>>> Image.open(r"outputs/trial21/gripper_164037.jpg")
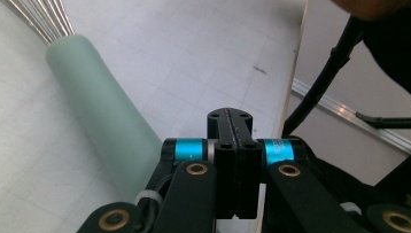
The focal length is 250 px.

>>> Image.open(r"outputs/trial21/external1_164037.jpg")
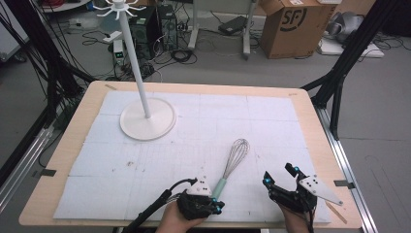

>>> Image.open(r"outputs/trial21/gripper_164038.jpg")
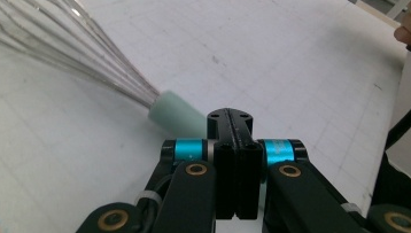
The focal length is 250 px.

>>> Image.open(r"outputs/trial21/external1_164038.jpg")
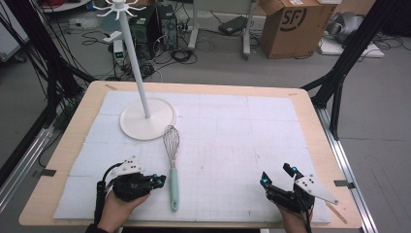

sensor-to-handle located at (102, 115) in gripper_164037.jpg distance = 8.8cm
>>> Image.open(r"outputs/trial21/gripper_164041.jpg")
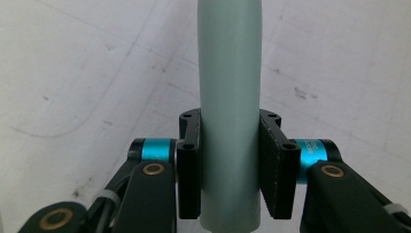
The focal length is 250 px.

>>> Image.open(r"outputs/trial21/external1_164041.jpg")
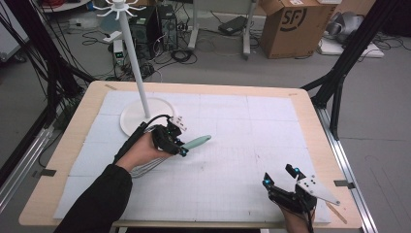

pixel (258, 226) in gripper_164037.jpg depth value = 10.7cm
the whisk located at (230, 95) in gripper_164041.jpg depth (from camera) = 8.5cm
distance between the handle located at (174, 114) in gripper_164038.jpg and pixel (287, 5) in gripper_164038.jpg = 30.1cm
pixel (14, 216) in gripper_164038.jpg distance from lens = 10.9cm
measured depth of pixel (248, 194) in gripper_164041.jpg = 8.9cm
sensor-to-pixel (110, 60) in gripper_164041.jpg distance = 15.3cm
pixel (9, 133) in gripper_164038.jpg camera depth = 13.1cm
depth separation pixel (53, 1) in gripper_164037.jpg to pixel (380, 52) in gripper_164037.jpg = 10.3cm
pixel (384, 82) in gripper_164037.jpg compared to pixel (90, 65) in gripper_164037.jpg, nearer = Pixel (90, 65) in gripper_164037.jpg
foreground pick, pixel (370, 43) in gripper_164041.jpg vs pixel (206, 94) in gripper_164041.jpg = Pixel (206, 94) in gripper_164041.jpg
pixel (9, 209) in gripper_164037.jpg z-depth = 9.0cm
